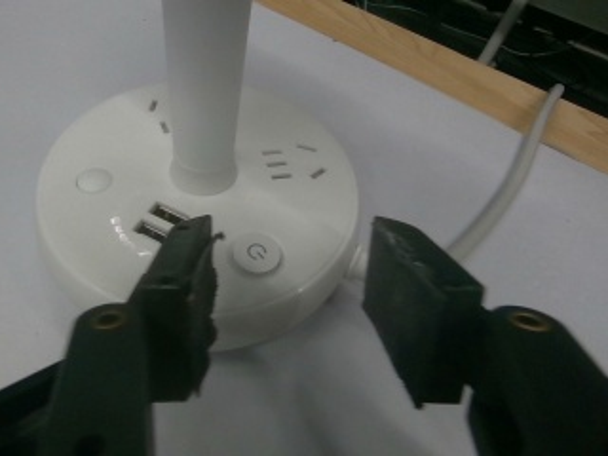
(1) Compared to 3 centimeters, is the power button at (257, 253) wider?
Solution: Nope
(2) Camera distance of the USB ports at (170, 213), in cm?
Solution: ~13.8 centimeters
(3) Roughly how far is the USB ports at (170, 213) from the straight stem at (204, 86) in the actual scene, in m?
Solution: ~0.045 meters
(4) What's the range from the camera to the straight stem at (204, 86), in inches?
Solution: ~4.5 inches
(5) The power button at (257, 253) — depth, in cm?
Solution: ~13.2 centimeters
